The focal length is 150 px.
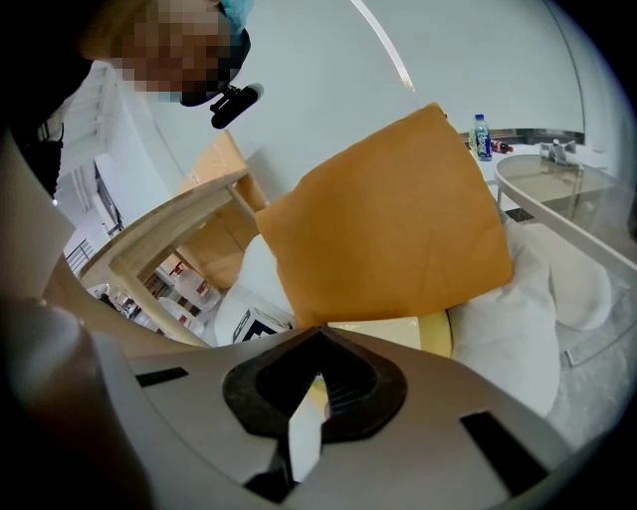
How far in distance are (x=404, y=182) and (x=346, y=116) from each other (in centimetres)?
71.9

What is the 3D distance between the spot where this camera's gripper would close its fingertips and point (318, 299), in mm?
203

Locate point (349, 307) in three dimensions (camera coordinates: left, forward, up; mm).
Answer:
(-57, 280, -102)

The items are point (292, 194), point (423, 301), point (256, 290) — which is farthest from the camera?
point (256, 290)

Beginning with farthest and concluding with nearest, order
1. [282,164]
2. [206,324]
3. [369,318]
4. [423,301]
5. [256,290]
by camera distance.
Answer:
[206,324], [282,164], [256,290], [369,318], [423,301]

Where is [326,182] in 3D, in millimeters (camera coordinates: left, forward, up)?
(-12, 252, 128)

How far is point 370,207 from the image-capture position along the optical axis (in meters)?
0.23

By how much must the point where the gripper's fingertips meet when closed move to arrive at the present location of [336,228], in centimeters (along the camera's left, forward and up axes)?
(-3.6, 15.3, 9.9)

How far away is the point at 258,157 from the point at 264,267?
0.80m

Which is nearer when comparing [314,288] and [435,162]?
[435,162]

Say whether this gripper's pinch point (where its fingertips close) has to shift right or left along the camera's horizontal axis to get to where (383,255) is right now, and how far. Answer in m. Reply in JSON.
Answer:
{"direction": "right", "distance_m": 0.112}

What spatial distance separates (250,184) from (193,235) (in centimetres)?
89.7

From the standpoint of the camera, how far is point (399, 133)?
197 millimetres

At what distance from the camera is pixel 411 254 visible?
222 mm

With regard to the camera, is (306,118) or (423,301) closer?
(423,301)

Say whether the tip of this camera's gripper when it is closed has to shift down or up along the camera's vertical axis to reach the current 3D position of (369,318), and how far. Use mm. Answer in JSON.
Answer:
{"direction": "down", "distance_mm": 68}

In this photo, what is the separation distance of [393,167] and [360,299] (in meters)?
0.23

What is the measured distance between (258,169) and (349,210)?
3.081ft

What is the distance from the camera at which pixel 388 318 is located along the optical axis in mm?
255

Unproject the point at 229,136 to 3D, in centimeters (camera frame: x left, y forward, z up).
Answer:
(47.9, 60.0, 62.2)

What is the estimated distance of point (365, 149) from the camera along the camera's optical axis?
22.2cm

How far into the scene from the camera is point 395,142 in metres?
0.20

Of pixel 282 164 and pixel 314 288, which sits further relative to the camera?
pixel 282 164

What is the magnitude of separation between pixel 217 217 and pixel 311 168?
0.73m

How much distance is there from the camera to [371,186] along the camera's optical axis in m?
0.23

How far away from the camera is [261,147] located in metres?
0.79

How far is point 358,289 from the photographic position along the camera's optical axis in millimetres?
266
